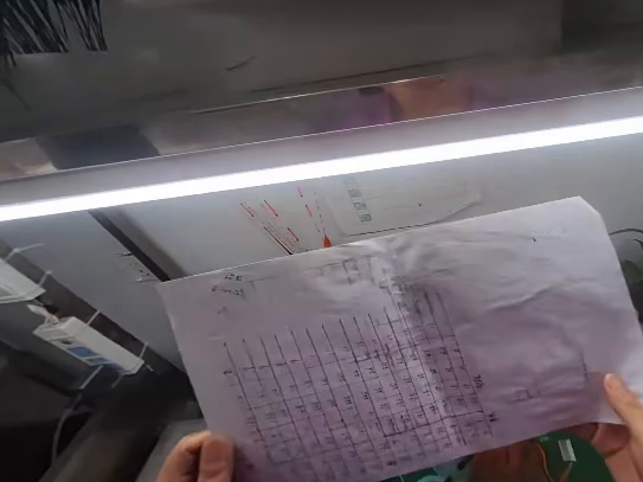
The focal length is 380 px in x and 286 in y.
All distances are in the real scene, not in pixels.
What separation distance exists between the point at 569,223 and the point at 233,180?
8.71 inches

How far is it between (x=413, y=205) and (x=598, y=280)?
53.0 centimetres

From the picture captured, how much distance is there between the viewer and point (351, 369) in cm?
25.1

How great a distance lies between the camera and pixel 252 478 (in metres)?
0.268

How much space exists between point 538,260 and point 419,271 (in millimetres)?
81

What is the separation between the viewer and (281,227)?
30.68 inches

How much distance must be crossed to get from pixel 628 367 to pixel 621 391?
0.071ft

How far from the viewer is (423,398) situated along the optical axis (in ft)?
0.815

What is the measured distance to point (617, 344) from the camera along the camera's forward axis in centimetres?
21.9

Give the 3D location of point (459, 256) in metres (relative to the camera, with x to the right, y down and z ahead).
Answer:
(0.090, 0.013, 0.235)

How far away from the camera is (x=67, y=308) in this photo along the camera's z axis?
75.9 centimetres

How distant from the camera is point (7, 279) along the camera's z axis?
66.2 cm

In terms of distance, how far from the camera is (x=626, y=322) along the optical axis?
0.216 meters

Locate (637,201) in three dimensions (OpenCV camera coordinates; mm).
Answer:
(605, -105, 608)

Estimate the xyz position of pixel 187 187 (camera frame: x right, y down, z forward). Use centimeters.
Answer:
(-8.0, -4.5, 26.7)

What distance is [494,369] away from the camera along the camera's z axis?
23.7 centimetres
